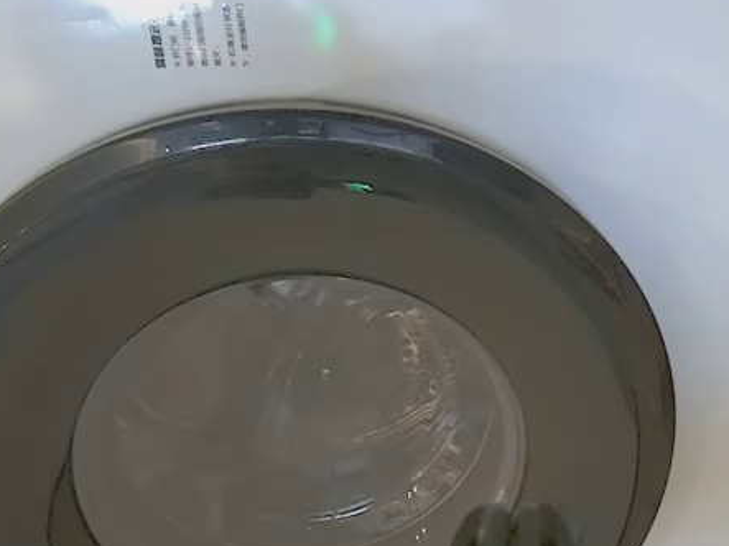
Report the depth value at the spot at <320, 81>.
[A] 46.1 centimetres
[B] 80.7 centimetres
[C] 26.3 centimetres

[A] 46.1 centimetres

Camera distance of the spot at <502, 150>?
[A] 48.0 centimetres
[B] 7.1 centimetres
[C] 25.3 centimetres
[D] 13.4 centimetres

[A] 48.0 centimetres

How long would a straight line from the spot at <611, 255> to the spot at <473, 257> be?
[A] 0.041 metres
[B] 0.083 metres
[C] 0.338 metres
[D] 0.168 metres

[B] 0.083 metres

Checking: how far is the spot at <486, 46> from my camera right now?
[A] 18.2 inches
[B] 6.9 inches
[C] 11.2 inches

[A] 18.2 inches

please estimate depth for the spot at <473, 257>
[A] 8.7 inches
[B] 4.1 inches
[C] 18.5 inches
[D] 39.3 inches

[C] 18.5 inches

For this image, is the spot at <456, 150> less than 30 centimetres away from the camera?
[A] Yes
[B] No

[B] No

